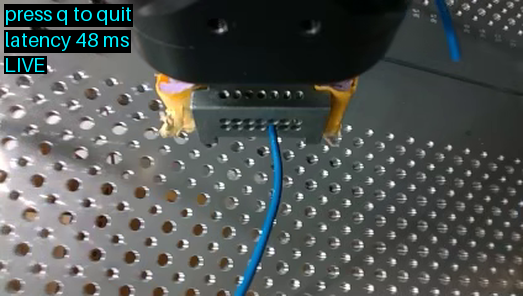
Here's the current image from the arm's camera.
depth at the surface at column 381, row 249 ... 29.1 centimetres
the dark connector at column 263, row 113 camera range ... 11.4 centimetres
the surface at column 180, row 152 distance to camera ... 25.6 centimetres
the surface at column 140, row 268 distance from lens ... 23.3 centimetres
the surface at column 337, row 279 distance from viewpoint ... 27.2 centimetres
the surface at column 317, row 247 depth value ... 27.2 centimetres
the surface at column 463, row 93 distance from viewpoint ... 35.0 centimetres
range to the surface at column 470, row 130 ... 34.3 centimetres
